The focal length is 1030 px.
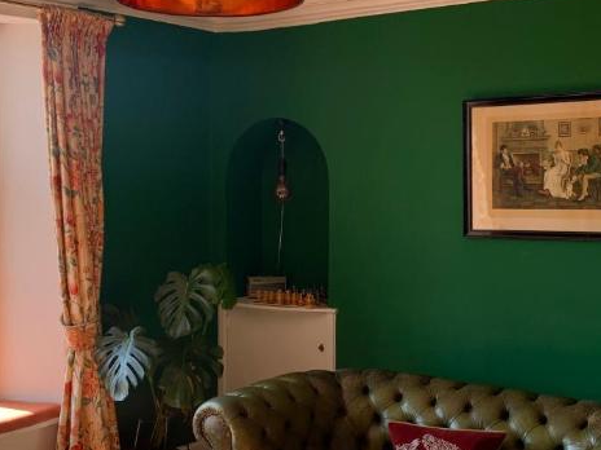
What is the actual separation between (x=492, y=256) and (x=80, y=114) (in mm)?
2105

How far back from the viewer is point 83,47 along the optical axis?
5.06m

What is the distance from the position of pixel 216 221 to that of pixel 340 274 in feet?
2.94

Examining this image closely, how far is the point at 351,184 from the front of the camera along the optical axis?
17.7ft

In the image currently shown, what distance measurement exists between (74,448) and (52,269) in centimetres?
88

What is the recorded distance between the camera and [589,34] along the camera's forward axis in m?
4.60

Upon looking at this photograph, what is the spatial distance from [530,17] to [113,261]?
7.99 ft

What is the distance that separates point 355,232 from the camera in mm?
5398

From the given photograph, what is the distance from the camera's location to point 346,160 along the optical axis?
5420 millimetres

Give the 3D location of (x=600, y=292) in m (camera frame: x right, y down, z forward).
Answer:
(1.34, 0.30, 4.59)

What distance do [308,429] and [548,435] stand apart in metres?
1.05

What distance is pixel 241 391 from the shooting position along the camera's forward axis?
4.52 meters

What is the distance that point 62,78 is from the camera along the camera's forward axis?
4952 millimetres

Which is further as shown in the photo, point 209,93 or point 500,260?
point 209,93

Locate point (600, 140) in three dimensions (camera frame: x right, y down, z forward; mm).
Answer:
(1320, -373, 4548)

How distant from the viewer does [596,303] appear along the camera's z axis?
15.1ft

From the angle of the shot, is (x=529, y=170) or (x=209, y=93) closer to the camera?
(x=529, y=170)

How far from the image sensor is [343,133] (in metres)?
5.44

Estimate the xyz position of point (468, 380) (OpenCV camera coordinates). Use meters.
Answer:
(0.82, 0.76, 5.02)

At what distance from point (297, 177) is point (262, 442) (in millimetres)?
2092
